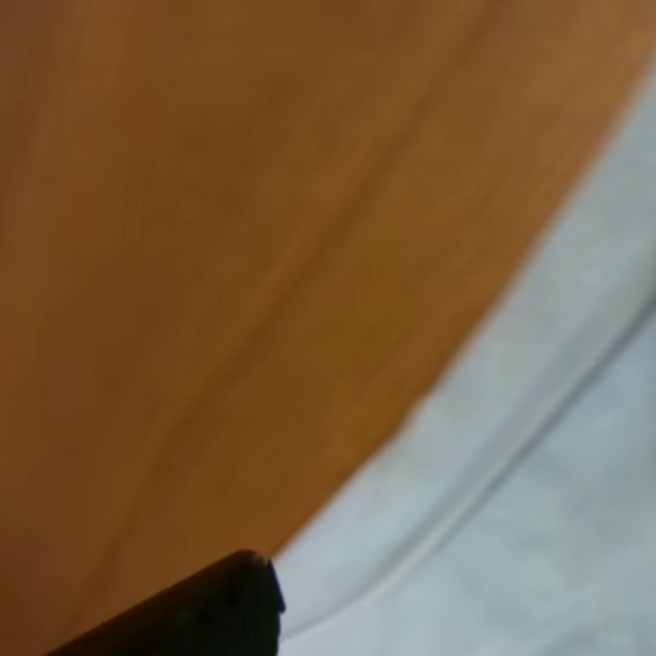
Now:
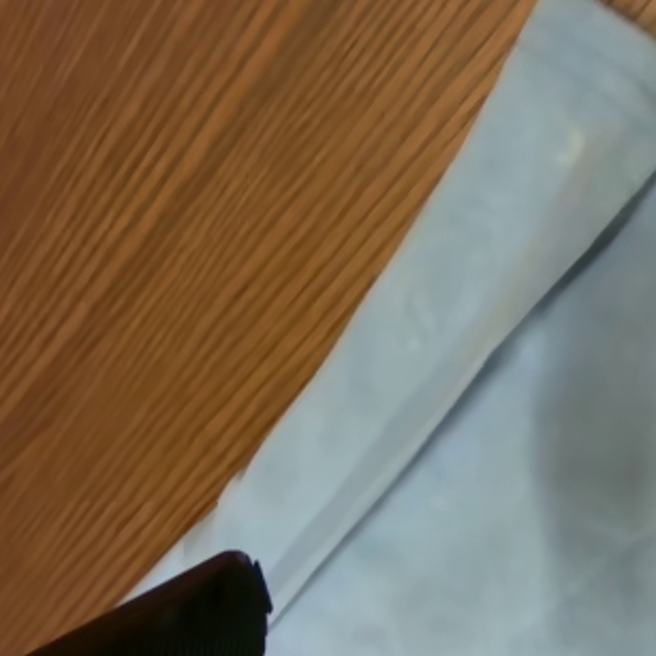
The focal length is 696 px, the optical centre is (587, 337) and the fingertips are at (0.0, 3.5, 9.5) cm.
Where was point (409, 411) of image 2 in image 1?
[583, 336]
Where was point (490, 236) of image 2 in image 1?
out of view
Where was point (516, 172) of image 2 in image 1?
out of view
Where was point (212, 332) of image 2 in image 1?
[406, 273]
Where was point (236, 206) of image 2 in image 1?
[428, 163]
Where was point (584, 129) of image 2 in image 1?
out of view
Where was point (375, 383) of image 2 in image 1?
[553, 312]
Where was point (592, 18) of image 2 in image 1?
out of view
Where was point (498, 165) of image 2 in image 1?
out of view
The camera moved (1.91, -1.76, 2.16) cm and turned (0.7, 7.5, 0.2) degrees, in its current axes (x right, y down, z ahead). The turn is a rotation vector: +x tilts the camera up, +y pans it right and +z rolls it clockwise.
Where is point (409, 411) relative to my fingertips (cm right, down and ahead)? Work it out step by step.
Match in image 1: (583, 336)
Lens distortion: small
With the camera's turn undone = (583, 336) rotated by (-0.7, -7.5, -0.2) degrees = (491, 345)
Disparity in x = 491 - 409 = 82 px
Pixels from centre = 491 - 587 = -96 px
Depth = (focal length * move right - pixels from centre * move ahead) / disparity = (696 * 1.91 - (-96) * 2.16) / 82 = (1329.36 - (-207.36)) / 82 = 1536.72 / 82 = 18.7 cm
Right of the camera = (x - centre x) * depth / focal length = (409 - 587) * 18.7 / 696 = -4.8 cm
Down from the camera = (y - centre y) * depth / focal length = (411 - 337) * 18.7 / 696 = 2.0 cm
From the fingertips = (right, down, depth) - fingertips = (-4.8, 2.0, 18.7) - (0.0, 3.5, 9.5) = (-4.8, -1.5, 9.2) cm
Would the fingertips close on that exact spot? no
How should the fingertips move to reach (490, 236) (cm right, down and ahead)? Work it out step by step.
Match in image 1: out of view, so can't triangulate
Depth ≈ 16.9 cm
Right of the camera = (x - centre x) * depth / focal length = (490 - 587) * 16.9 / 696 = -2.4 cm
Down from the camera = (y - centre y) * depth / focal length = (236 - 337) * 16.9 / 696 = -2.5 cm
From the fingertips = (right, down, depth) - fingertips = (-2.4, -2.5, 16.9) - (0.0, 3.5, 9.5) = (-2.4, -6.0, 7.4) cm
Would the fingertips close on that exact spot? no
